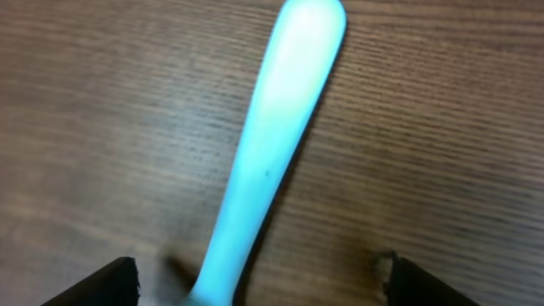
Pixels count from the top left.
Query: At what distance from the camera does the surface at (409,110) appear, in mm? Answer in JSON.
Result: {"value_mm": 108}
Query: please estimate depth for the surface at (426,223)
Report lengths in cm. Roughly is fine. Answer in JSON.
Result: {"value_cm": 10}
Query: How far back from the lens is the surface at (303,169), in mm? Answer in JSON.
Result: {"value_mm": 108}
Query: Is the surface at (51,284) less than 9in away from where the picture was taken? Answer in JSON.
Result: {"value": true}
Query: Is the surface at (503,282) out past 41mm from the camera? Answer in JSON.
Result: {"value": true}
